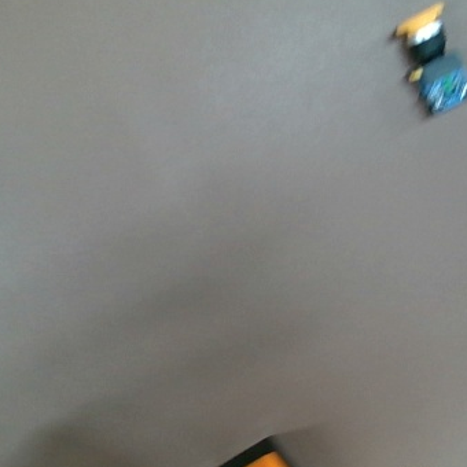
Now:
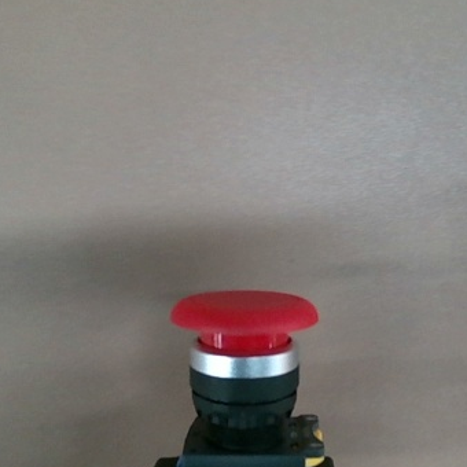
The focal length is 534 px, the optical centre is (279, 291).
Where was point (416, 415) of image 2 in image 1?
[382, 158]
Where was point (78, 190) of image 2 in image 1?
[209, 108]
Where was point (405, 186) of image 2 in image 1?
[344, 57]
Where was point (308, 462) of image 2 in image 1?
moved
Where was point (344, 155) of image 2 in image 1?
[313, 53]
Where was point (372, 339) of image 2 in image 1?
[352, 130]
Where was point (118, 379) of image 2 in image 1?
[251, 185]
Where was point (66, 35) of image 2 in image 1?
[184, 44]
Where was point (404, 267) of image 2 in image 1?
[355, 93]
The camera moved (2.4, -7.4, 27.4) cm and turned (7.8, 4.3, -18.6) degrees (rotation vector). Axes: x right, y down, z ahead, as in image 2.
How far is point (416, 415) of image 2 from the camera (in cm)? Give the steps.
Match in image 1: (382, 158)
Lens distortion: small
Without the rotation = (382, 158) rotated by (-7.8, -4.3, 18.6) degrees = (364, 265)
Shift in y = 265 - 415 = -150 px
Pixels from centre = 265 - 291 = -26 px
Depth = (focal length · move down - pixels from centre · move ahead) / shift = (534 · (-7.4) - (-26) · 27.4) / (-150) = (-3951.6 - (-712.4)) / (-150) = -3239.2 / (-150) = 21.6 cm
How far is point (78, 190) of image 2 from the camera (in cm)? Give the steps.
Match in image 1: (209, 108)
Lens distortion: small
Without the rotation = (209, 108) rotated by (-7.8, -4.3, 18.6) degrees = (221, 165)
Shift in x = 221 - 78 = 143 px
Pixels from centre = 221 - 279 = -58 px
Depth = (focal length · move right - pixels from centre · move ahead) / shift = (534 · 2.4 - (-58) · 27.4) / 143 = (1281.6 - (-1589.2)) / 143 = 2870.8 / 143 = 20.1 cm
